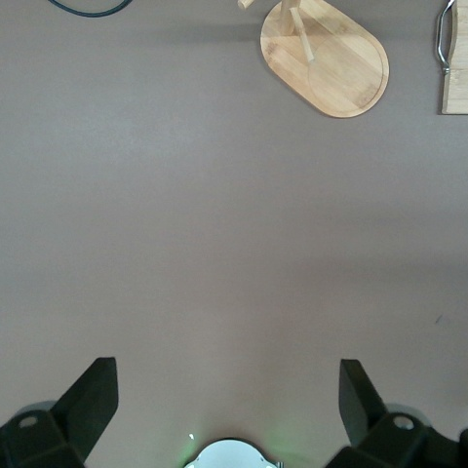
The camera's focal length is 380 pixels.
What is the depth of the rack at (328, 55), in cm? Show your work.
Real span ~ 13.7 cm
Edge pixels: (295, 91), (352, 20)
Apparent span = sqrt((352 - 295)**2 + (91 - 20)**2) = 91 px
Depth = focal length * real span / apparent span = 380 * 13.7 / 91 = 57.2 cm
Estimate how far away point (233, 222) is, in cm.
65.8
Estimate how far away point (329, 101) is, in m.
0.608
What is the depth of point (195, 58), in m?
0.608
